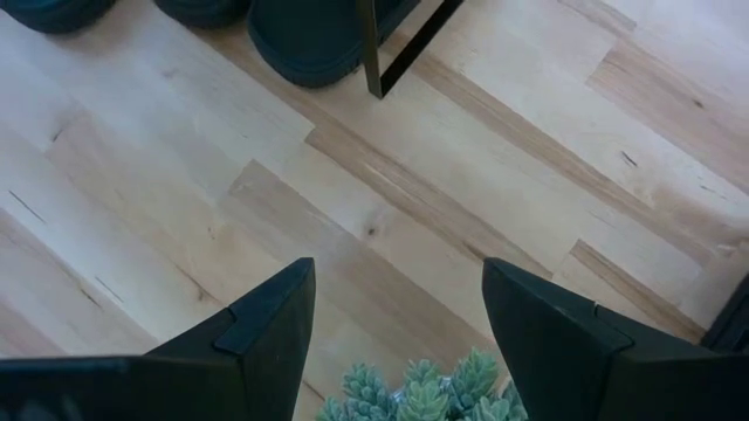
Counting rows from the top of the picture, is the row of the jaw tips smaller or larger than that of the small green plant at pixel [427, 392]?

smaller

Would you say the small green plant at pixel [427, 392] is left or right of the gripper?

right

